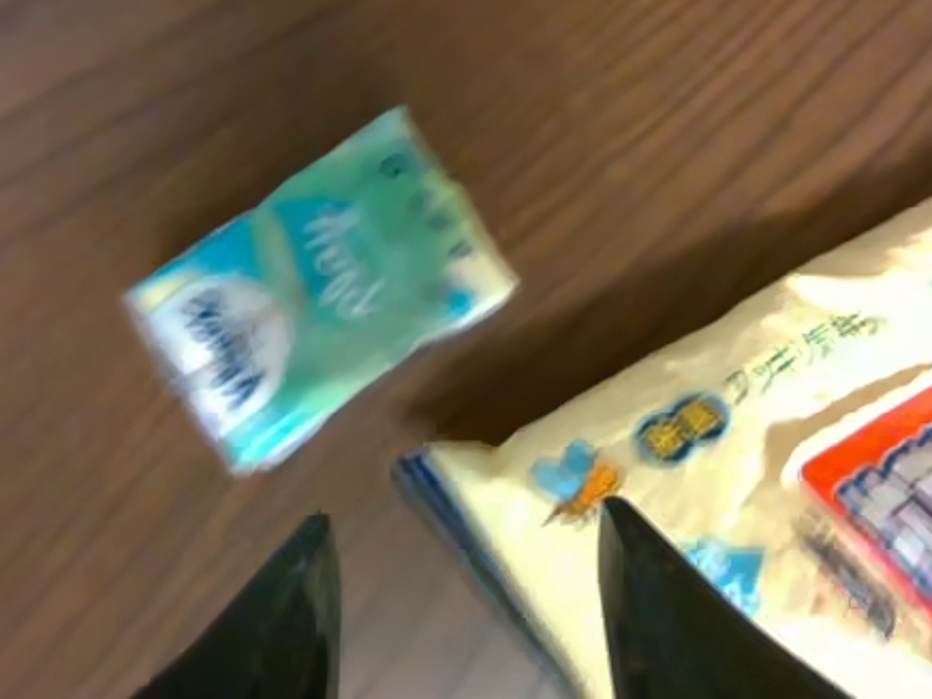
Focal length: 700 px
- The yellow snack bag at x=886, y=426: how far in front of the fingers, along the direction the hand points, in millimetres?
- 57 mm
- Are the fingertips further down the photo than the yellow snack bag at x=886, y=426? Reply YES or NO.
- YES
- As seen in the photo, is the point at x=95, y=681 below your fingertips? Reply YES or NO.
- YES
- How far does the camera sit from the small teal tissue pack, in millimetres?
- 151 mm
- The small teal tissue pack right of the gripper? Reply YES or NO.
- NO
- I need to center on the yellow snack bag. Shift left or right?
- Right
